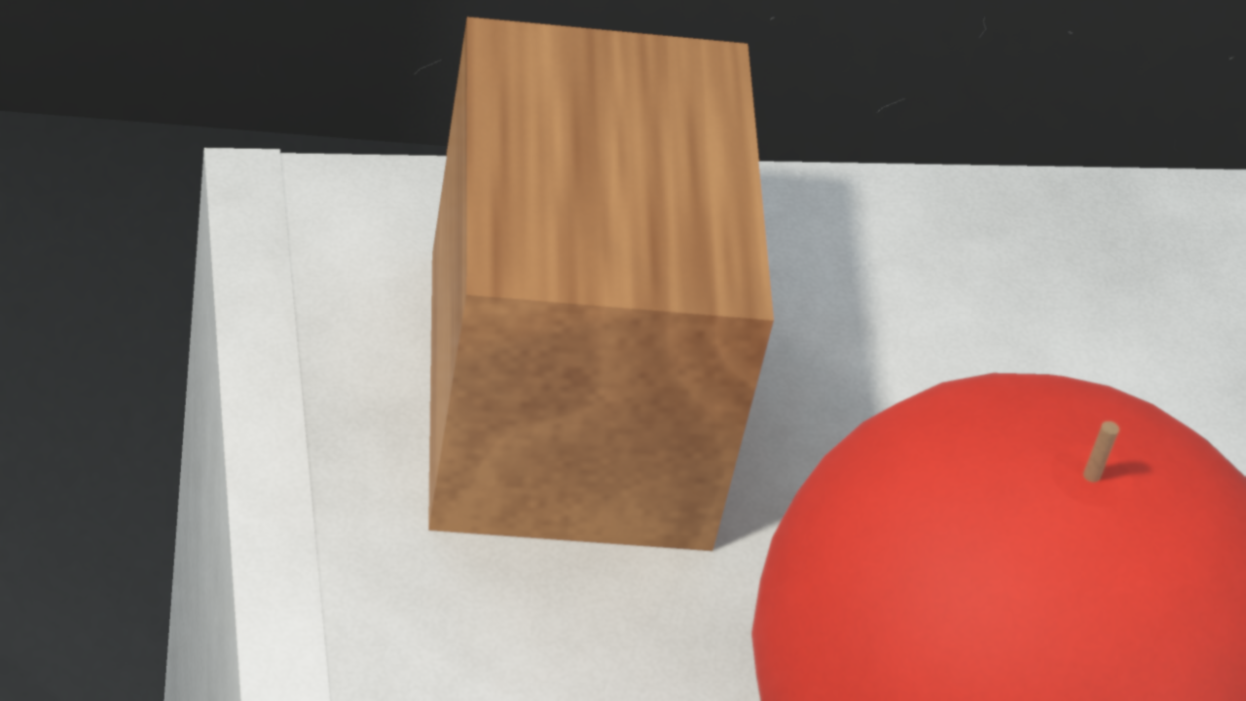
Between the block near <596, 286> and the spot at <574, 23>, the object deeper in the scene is the spot at <574, 23>.
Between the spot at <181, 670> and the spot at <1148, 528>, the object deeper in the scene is the spot at <181, 670>.
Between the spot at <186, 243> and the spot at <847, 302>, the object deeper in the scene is the spot at <186, 243>.
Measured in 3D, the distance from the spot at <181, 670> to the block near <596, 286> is 19 cm.
